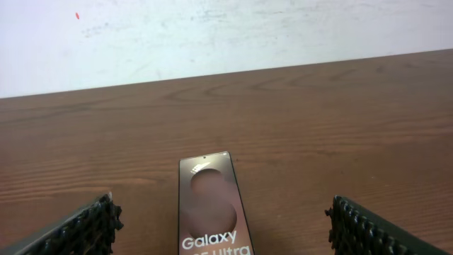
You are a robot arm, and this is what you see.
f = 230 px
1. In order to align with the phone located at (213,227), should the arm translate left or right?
Left for the phone located at (213,227).
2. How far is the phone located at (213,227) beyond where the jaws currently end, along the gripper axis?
10.6 centimetres in the pointing direction.
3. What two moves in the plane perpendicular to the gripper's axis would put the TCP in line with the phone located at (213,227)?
Move 1.6 centimetres to the left and 13.5 centimetres down.
